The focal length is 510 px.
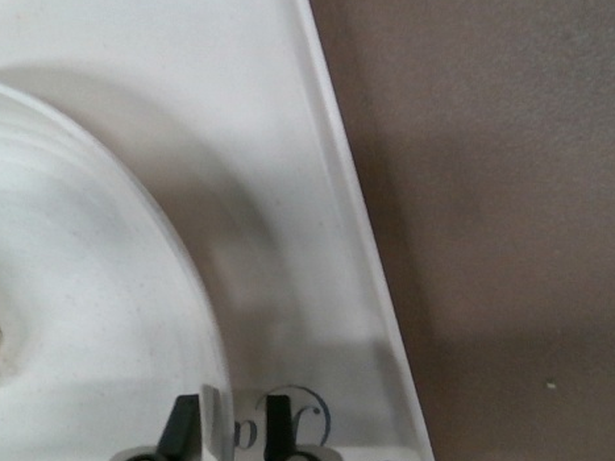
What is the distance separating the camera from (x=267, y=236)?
0.501ft

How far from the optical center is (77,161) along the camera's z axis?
151 millimetres

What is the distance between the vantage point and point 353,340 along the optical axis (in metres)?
0.153

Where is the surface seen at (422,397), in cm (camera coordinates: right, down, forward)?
(3.4, 5.0, 15.4)

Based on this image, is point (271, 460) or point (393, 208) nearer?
point (271, 460)

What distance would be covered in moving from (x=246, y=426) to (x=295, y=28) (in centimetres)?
12.4

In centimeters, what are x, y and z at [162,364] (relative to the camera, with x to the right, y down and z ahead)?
(-4.6, 4.3, 15.9)

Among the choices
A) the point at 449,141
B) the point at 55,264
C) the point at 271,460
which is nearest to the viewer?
the point at 271,460

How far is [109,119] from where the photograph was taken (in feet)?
0.513

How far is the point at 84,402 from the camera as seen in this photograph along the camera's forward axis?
0.556 feet

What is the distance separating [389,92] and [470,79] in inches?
0.83

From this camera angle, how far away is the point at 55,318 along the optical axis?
6.50 inches

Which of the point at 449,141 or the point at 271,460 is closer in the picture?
the point at 271,460

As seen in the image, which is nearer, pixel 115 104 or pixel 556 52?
pixel 556 52

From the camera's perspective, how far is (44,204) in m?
0.157

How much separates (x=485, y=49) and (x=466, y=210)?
0.042 meters

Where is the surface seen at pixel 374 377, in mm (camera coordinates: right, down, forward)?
(20, 44, 153)

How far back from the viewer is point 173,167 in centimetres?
15.5

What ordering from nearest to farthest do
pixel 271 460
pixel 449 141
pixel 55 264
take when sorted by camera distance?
1. pixel 271 460
2. pixel 449 141
3. pixel 55 264

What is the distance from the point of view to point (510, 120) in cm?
13.7

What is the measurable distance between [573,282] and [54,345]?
16.1 centimetres

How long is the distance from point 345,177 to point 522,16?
0.059m

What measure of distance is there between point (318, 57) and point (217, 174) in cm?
4.4
